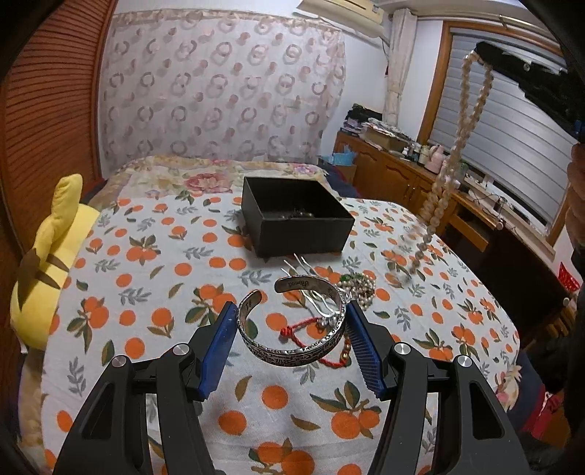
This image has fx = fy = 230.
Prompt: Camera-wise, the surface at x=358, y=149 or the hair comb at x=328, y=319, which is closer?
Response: hair comb at x=328, y=319

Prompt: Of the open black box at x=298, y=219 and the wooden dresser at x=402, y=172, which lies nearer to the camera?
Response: open black box

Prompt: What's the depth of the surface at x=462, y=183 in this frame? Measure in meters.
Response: 1.330

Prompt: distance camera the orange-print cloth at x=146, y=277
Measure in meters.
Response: 0.212

